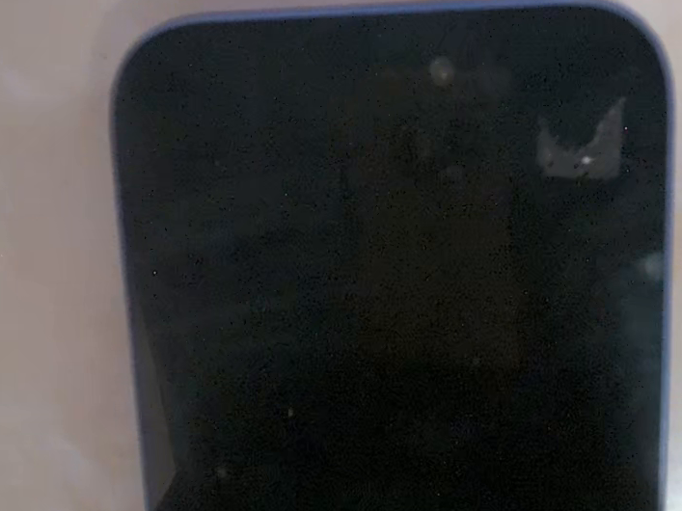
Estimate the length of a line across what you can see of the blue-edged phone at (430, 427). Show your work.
True size ≈ 7.2 cm
Opposite edges: (139, 431), (667, 424)
Size in the image = √((667 - 139)² + (431 - 424)²) = 528 px
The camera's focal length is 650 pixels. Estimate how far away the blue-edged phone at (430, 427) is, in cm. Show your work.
Distance = focal length · true size / size in the image = 650 · 7.2 / 528 = 8.9 cm
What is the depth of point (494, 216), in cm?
8.4
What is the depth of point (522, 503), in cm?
8.9
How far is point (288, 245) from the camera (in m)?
0.09
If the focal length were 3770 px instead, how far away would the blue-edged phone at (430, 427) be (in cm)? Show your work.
Distance = focal length · true size / size in the image = 3770 · 7.2 / 528 = 51.4 cm
